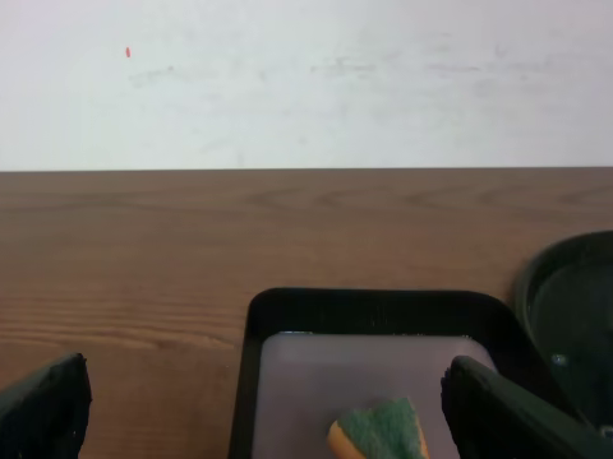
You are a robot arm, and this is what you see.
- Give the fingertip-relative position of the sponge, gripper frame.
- 0.059 m to the right, then 0.122 m down, then 0.079 m forward
